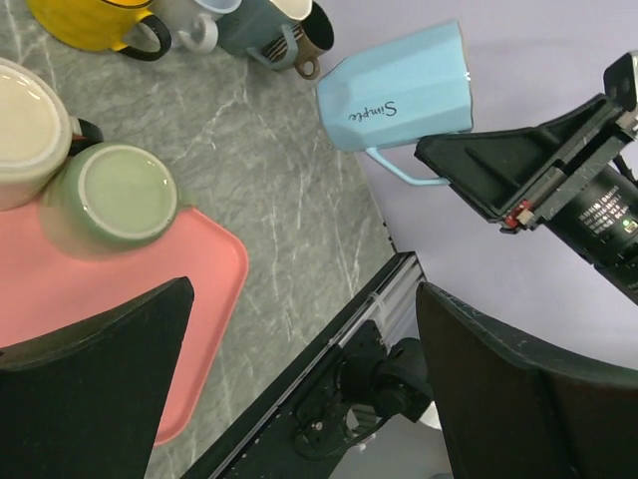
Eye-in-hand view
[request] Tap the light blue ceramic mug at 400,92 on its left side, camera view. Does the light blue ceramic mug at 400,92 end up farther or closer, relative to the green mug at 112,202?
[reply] farther
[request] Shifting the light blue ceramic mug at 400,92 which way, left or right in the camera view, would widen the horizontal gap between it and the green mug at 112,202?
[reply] right
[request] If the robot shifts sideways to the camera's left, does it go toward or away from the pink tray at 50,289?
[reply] toward
